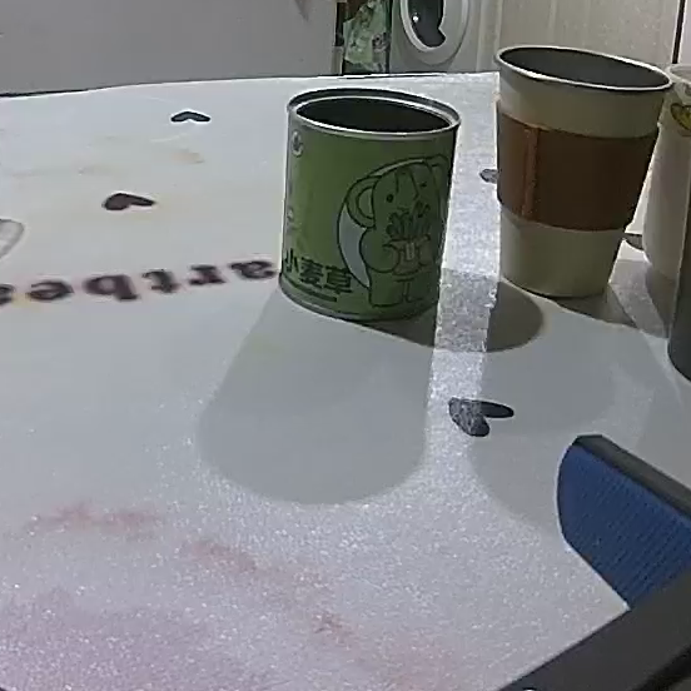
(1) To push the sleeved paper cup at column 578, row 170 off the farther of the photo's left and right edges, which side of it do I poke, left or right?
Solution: right
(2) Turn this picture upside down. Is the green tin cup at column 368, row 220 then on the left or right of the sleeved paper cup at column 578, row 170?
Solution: right
